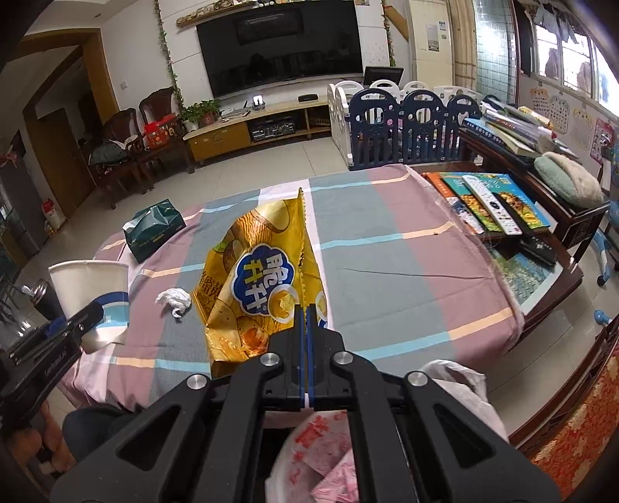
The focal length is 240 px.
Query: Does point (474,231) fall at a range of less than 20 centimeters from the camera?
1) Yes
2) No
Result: 2) No
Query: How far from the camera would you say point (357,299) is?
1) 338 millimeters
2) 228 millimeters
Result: 1) 338 millimeters
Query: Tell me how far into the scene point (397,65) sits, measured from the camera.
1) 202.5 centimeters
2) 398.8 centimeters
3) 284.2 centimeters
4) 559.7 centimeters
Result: 1) 202.5 centimeters
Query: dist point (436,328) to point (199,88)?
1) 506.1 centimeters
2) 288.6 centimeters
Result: 2) 288.6 centimeters
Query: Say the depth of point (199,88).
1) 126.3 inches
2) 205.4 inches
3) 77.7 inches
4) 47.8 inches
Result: 3) 77.7 inches
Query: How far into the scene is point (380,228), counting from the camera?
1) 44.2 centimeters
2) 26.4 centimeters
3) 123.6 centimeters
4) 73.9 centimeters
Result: 1) 44.2 centimeters
